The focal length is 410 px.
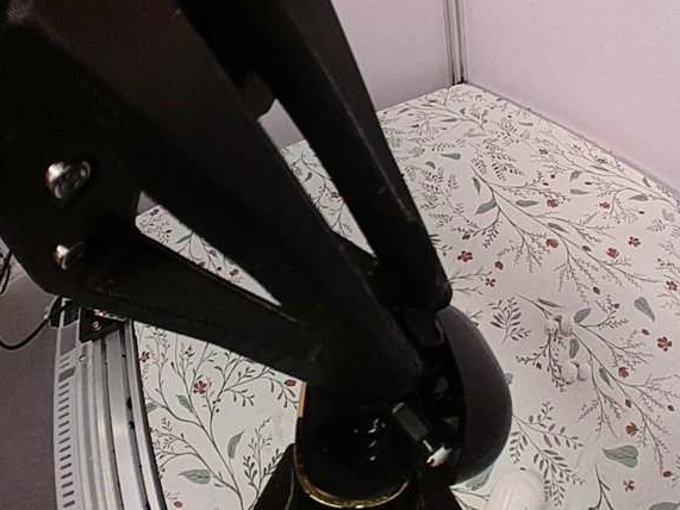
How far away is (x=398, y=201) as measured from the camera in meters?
0.073

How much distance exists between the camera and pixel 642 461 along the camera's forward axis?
23.4 cm

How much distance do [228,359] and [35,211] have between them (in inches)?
14.62

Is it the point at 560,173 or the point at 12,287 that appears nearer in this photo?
the point at 560,173

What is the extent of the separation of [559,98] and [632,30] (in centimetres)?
20.0

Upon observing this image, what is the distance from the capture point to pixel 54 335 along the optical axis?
18.47 inches

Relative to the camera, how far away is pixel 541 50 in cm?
57.5

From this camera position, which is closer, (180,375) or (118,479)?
(118,479)

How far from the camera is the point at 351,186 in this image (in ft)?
0.243

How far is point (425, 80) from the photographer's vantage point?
0.805 metres

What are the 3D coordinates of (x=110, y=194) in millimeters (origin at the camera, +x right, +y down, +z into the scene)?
(-36, -9, 57)

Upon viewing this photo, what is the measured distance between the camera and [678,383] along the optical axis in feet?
0.874

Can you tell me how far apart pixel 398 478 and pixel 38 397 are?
532 millimetres

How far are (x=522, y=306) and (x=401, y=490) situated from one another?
352 mm

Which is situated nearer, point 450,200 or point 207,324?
point 207,324

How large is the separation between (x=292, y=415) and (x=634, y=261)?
39.6 cm

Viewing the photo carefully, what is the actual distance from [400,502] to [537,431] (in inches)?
11.15

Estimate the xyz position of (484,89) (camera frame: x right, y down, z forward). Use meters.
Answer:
(0.287, -0.330, 0.733)

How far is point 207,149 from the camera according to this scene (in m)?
0.042

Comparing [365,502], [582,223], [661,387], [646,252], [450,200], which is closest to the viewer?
[365,502]

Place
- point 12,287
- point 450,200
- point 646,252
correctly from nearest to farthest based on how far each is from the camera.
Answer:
point 646,252, point 450,200, point 12,287

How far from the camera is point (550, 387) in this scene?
0.305 m

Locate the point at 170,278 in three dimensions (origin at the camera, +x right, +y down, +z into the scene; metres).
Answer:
(-0.031, 0.004, 0.069)
